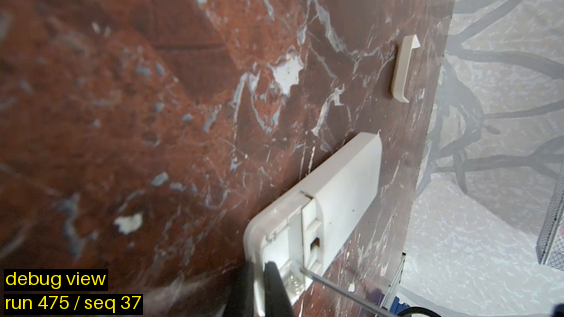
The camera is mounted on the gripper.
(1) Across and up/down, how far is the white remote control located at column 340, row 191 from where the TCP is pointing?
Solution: Right by 4.8 centimetres and up by 1.1 centimetres
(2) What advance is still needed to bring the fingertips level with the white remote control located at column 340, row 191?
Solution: 4.0 centimetres
